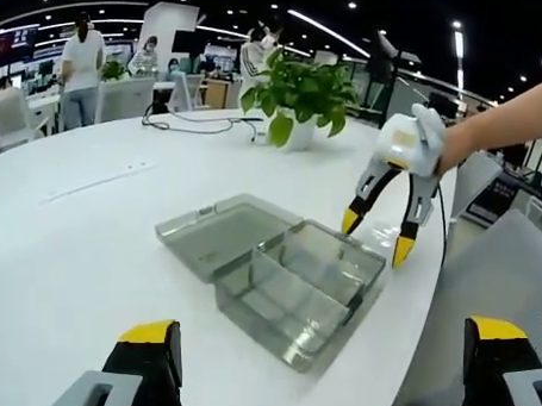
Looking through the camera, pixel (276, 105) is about 69.3 cm away.
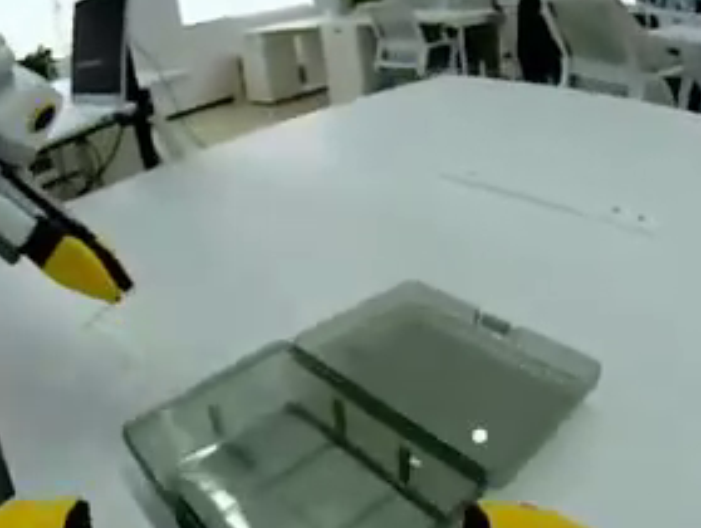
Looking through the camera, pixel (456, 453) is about 23.9 cm away.
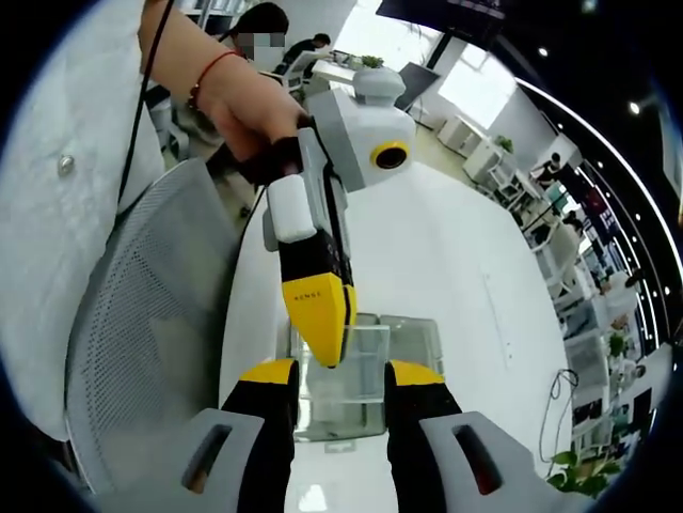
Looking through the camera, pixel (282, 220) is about 10.4 cm away.
